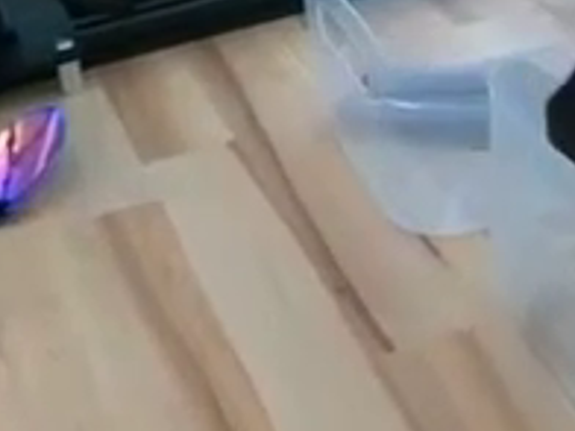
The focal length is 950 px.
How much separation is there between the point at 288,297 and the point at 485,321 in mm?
73

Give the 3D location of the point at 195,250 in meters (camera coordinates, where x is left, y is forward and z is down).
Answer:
(0.039, 0.399, 0.015)

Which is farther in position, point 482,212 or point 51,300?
point 482,212

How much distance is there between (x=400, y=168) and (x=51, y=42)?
19.5 centimetres

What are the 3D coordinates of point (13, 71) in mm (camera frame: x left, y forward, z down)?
(143, 490, -75)

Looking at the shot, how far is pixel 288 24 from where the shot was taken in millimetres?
547

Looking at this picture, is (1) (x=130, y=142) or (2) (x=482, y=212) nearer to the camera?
(2) (x=482, y=212)

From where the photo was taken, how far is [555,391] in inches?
13.16

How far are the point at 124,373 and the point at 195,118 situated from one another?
0.17m

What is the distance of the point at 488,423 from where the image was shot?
324 millimetres

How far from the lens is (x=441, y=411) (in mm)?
328

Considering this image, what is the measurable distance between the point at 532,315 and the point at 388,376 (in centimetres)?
5.6

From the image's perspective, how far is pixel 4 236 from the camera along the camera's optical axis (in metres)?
0.41

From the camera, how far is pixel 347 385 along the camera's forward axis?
0.34 m

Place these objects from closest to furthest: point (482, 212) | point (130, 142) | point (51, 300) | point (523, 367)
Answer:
point (523, 367)
point (51, 300)
point (482, 212)
point (130, 142)

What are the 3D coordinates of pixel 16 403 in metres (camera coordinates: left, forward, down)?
(0.099, 0.334, 0.068)

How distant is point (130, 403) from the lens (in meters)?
0.33

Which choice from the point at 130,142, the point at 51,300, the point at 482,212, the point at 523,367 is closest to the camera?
the point at 523,367

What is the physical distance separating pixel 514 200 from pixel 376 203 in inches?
3.43

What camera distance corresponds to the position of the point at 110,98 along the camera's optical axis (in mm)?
497

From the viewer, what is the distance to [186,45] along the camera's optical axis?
21.01 inches

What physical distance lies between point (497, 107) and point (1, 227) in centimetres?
21.6
